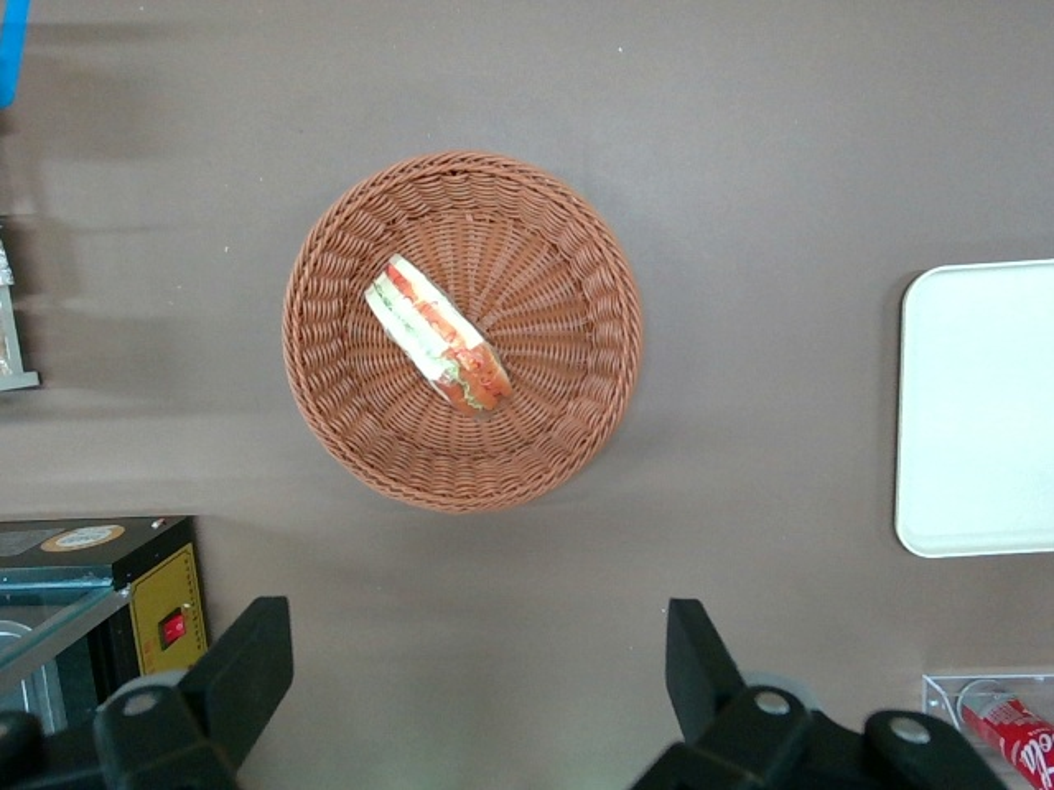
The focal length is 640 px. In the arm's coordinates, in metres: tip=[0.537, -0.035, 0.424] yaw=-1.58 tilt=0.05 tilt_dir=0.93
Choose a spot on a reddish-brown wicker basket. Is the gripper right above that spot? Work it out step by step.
Reddish-brown wicker basket: at (521, 254)
Spot straight below the gripper: (534, 399)
Error right in the picture: about -0.010 m
Error up in the picture: about 0.126 m
Picture right, in the arm's axes = (cos(yaw), sin(yaw)) = (cos(-1.58), sin(-1.58)) = (-0.009, -1.000)
Picture up, in the arm's axes = (-sin(yaw), cos(yaw)) = (1.000, -0.009)
Move = error right * picture right + error up * picture up = -0.010 * (-0.009, -1.000) + 0.126 * (1.000, -0.009) = (0.126, 0.009) m
Goal = tip + move = (0.537, -0.035) + (0.126, 0.009) = (0.663, -0.026) m
Length of the move = sqrt(0.126^2 + 0.009^2) = 0.126 m
Lined up (within 0.02 m)? 0.126 >= 0.02, so no
